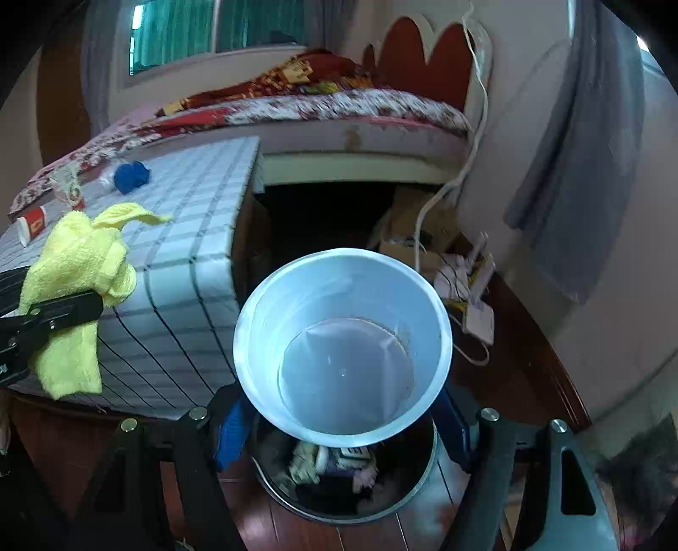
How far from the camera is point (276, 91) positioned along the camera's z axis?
3.664ft

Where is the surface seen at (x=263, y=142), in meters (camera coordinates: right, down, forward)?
(-0.216, -0.411, 0.612)

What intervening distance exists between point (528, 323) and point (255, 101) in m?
1.058

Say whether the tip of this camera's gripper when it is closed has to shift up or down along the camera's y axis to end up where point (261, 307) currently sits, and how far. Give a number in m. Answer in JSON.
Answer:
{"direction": "up", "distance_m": 0.030}

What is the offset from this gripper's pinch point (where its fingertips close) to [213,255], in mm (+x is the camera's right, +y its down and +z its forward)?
(-101, -65, 56)

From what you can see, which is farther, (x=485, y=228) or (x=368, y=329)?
(x=485, y=228)

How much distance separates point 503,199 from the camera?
699 millimetres

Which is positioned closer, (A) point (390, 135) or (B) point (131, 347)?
(B) point (131, 347)

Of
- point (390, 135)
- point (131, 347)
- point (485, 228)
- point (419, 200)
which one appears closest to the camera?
point (131, 347)

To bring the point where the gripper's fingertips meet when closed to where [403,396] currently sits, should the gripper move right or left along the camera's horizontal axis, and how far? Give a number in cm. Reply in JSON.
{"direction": "right", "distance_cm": 2.5}

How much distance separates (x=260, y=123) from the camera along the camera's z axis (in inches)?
22.32

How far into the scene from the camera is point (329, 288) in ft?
0.412

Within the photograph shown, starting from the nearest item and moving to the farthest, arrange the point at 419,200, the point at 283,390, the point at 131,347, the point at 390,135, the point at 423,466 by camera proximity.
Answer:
the point at 283,390
the point at 131,347
the point at 423,466
the point at 390,135
the point at 419,200

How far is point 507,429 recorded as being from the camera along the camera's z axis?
0.198 ft

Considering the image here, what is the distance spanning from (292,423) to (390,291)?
7.2 cm

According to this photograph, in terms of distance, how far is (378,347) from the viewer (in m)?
0.124

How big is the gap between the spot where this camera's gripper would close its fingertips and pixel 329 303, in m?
0.031

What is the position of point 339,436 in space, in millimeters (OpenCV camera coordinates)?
(-1, 43, 69)

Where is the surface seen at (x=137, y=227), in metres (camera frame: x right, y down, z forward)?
(-0.231, -0.072, 0.222)

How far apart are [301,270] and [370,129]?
722 mm

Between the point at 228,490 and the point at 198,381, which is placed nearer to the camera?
the point at 198,381

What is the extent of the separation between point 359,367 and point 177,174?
1.448 ft

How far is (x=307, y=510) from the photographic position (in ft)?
0.669

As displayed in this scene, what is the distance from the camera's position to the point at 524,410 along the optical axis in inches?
20.27

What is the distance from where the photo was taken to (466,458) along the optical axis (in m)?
0.060

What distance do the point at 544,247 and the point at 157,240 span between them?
2.147 ft

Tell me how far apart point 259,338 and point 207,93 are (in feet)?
5.797
